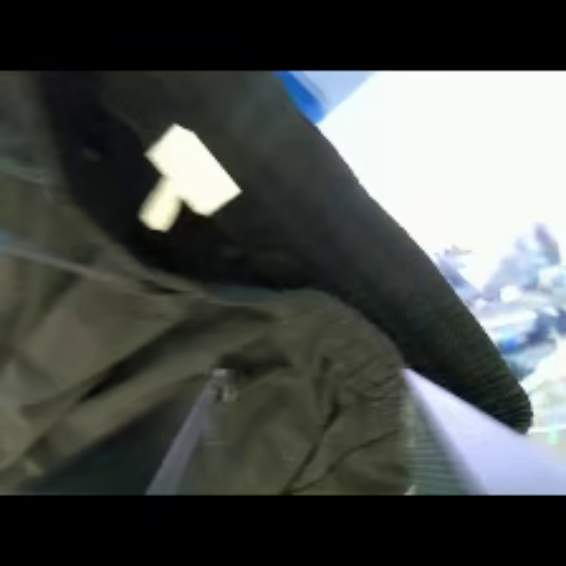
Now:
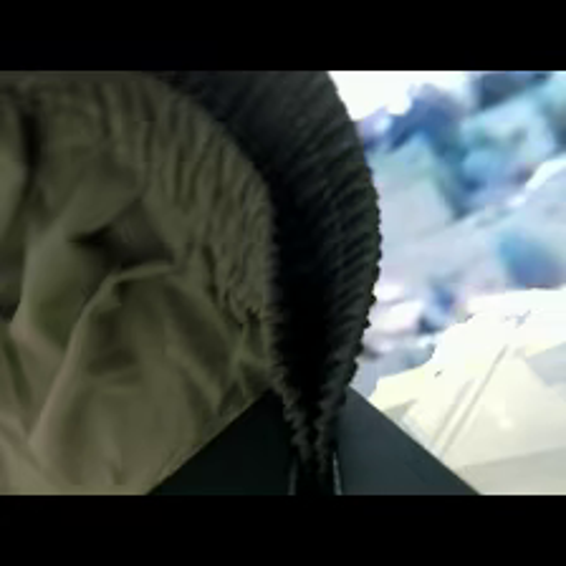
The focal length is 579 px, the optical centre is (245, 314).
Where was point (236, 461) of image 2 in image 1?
on the gripper
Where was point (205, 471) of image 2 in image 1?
on the gripper
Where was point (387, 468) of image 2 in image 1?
on the gripper
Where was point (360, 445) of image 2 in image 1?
on the gripper
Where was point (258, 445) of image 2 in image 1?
on the gripper
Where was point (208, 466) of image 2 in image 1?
on the gripper
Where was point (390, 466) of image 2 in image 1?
on the gripper
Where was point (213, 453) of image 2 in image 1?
on the gripper
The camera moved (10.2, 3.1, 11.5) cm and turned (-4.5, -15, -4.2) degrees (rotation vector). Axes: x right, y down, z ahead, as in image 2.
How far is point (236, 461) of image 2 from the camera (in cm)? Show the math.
In image 1: it moves with the camera, so can't triangulate
Depth by eye ≈ 11.0 cm
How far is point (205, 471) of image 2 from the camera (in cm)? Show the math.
In image 1: it moves with the camera, so can't triangulate
Depth by eye ≈ 10.6 cm
